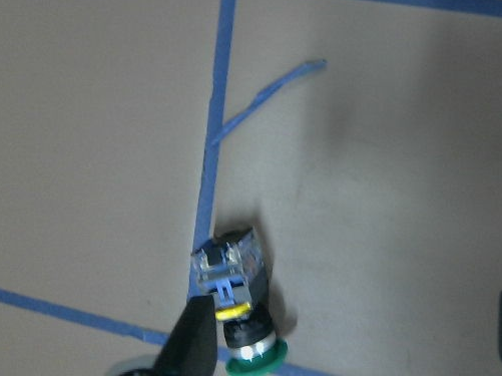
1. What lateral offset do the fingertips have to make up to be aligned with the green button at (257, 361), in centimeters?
My estimate is 4.8 cm to the left.
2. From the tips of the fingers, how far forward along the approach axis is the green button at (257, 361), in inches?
Roughly 3.9 in ahead of the tips.
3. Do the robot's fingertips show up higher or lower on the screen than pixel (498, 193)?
The robot's fingertips are lower in the picture.
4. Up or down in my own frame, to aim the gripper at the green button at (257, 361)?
Go down.
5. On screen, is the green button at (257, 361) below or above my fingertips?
The green button at (257, 361) appears below the fingertips in the picture.
